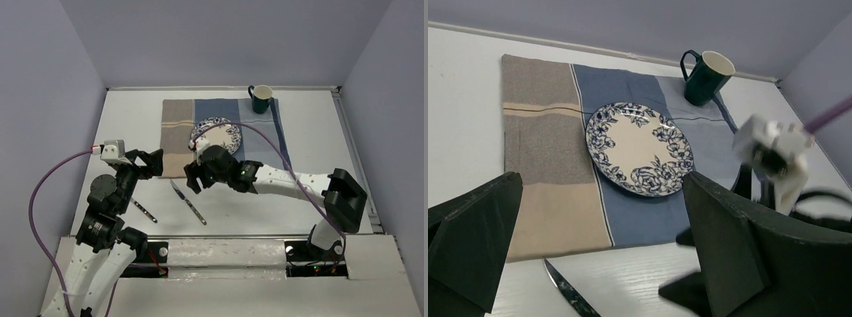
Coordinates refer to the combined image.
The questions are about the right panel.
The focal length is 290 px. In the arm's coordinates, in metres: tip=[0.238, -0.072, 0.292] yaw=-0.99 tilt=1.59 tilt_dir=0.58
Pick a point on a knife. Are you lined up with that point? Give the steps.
Knife: pixel (569, 297)
Where the gripper would land if it went straight down: (536, 301)
Offset right in the image ≈ 0.040 m
Offset up in the image ≈ 0.006 m
Image right, in the arm's axes = (cos(yaw), sin(yaw)) = (cos(-0.99), sin(-0.99)) = (0.549, -0.836)
Image up, in the arm's axes = (-sin(yaw), cos(yaw)) = (0.836, 0.549)
Move = offset right * image right + offset up * image up = 0.040 * (0.549, -0.836) + 0.006 * (0.836, 0.549) = (0.027, -0.030) m
Target = tip + move = (0.238, -0.072) + (0.027, -0.030) = (0.265, -0.102) m
Distance to move = sqrt(0.027^2 + (-0.030)^2) = 0.040 m
Lined up (within 0.02 m)? 0.040 >= 0.02, so no
